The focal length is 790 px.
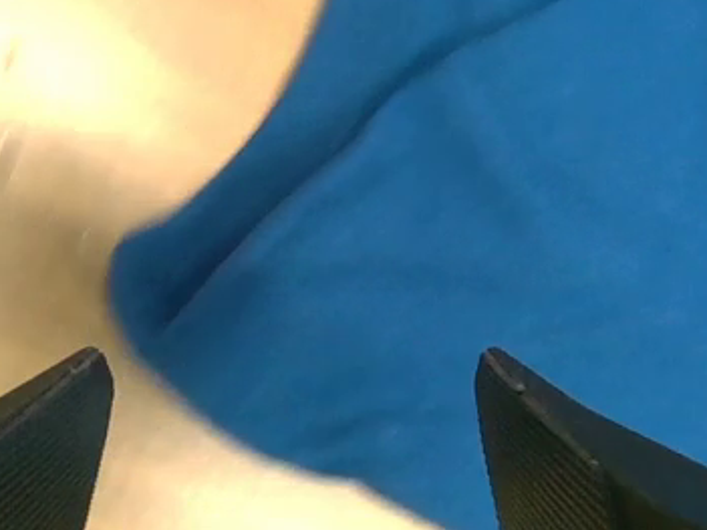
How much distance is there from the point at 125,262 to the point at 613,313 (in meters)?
0.151

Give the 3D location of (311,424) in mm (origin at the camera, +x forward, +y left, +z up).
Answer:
(220, 12, -44)

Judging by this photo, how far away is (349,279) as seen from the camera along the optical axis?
0.218m

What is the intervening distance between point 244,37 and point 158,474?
118 millimetres

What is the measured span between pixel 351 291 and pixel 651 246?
0.103m

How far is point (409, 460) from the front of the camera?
0.765ft

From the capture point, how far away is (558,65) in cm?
23.3

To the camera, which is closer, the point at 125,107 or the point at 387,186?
the point at 125,107

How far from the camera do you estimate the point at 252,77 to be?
0.207m

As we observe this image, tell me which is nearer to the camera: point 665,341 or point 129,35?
point 129,35

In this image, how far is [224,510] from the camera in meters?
0.218

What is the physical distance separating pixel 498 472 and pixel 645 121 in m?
0.152

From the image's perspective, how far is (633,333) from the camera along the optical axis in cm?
25.6

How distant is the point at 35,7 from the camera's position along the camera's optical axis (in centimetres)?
18.6

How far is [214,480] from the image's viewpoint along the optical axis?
216 millimetres

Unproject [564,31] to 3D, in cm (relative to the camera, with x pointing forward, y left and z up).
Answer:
(23.3, -6.2, 6.8)

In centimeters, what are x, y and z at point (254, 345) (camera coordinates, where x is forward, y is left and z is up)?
(21.0, 2.6, -2.1)

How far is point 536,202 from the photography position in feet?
0.776

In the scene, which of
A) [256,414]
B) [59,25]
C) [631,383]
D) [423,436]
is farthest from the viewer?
[631,383]

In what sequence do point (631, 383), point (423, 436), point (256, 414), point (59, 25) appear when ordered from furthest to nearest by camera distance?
point (631, 383)
point (423, 436)
point (256, 414)
point (59, 25)

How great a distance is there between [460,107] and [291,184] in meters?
0.054

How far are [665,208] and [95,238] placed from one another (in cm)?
17.4
